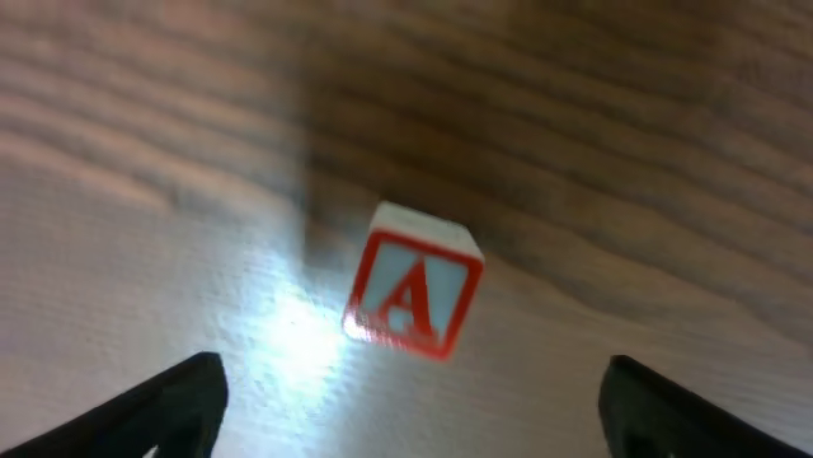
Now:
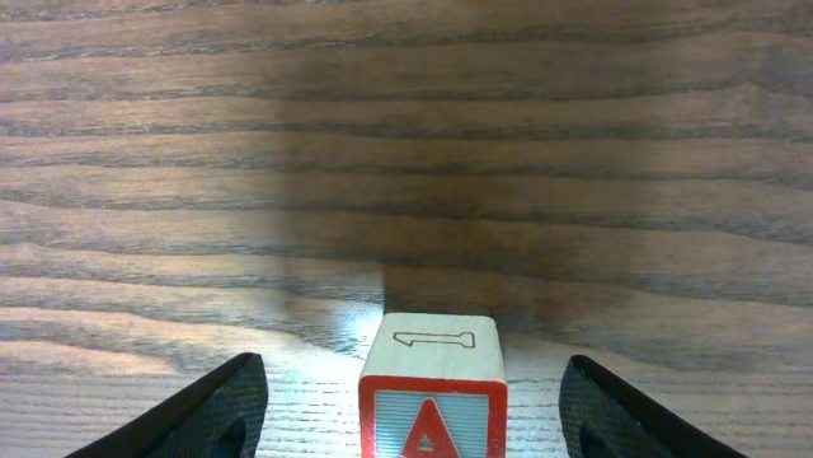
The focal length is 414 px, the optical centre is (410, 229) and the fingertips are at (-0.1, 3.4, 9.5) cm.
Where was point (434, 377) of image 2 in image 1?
[430, 241]
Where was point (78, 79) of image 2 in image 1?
out of view
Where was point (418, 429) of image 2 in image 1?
[405, 280]
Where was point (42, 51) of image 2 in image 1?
out of view
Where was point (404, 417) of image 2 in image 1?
[397, 269]
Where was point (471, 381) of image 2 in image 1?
[458, 251]
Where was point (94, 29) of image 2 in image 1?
out of view
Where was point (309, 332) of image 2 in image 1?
[311, 207]
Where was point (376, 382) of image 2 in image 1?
[384, 235]
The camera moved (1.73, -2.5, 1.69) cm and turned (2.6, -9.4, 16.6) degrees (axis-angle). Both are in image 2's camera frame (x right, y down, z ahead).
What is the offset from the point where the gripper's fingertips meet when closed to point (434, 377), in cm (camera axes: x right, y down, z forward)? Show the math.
Same point in image 1: (430, 241)
Lens distortion: small
With the camera's turn undone = (430, 241) rotated by (-2.6, 9.4, -16.6) degrees = (504, 244)
Parallax in y = 244 - 377 = -133 px
Pixels from centre = 244 - 229 = 15 px
Depth = (focal length * move down - pixels from centre * move ahead) / parallax = (414 * (-2.5) - 15 * 1.69) / (-133) = (-1035 - 25.35) / (-133) = -1060.35 / (-133) = 8.0 cm
Right of the camera = (x - centre x) * depth / focal length = (434 - 410) * 8.0 / 414 = 0.5 cm
Down from the camera = (y - centre y) * depth / focal length = (377 - 229) * 8.0 / 414 = 2.9 cm
From the fingertips = (right, down, depth) - fingertips = (0.5, 2.9, 8.0) - (-0.1, 3.4, 9.5) = (0.6, -0.5, -1.5) cm
Is that point where the fingertips would close? maybe
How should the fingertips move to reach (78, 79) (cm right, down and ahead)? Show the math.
Same point in image 1: out of view, so can't triangulate
Depth: about 10.6 cm
Right of the camera = (x - centre x) * depth / focal length = (78 - 410) * 10.6 / 414 = -8.5 cm
Down from the camera = (y - centre y) * depth / focal length = (79 - 229) * 10.6 / 414 = -3.8 cm
From the fingertips = (right, down, depth) - fingertips = (-8.5, -3.8, 10.6) - (-0.1, 3.4, 9.5) = (-8.4, -7.2, 1.1) cm
Is that point where the fingertips would close? no
